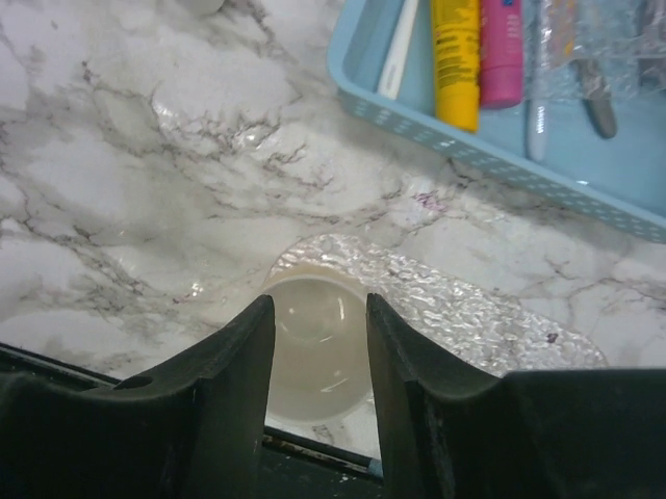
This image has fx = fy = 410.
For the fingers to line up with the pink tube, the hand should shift 11.9 cm right.
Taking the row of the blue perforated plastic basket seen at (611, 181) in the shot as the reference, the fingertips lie below it.
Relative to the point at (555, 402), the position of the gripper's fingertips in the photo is higher.
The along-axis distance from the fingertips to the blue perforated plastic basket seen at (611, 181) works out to 16.0 cm.
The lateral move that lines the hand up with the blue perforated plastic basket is 21.9 cm right.
